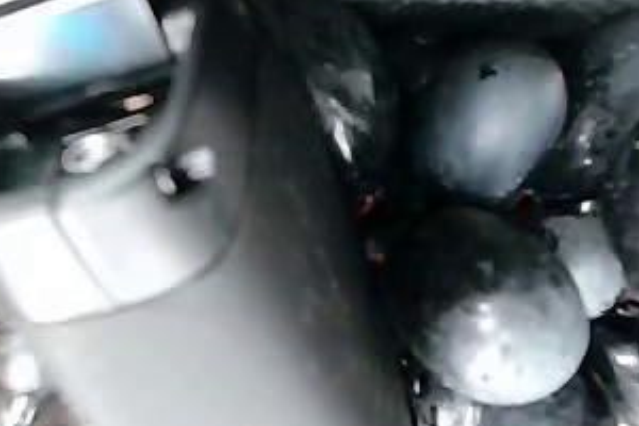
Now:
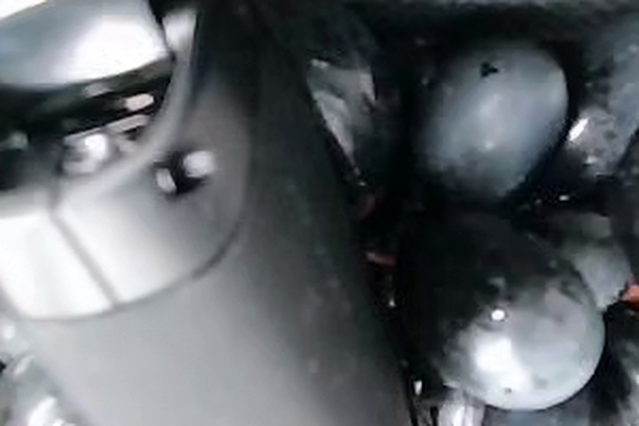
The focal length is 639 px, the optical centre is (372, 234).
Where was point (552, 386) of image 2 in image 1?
moved
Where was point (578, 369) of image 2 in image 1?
moved
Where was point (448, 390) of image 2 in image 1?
on the gripper
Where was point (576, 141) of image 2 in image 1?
moved
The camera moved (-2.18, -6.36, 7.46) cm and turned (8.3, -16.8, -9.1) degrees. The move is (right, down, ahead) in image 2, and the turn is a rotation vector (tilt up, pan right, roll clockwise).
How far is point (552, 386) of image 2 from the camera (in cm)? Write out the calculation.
Same point in image 1: it moved, so can't triangulate
Depth ~ 7.4 cm
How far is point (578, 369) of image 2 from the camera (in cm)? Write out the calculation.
Same point in image 1: it moved, so can't triangulate
Depth ~ 7.4 cm
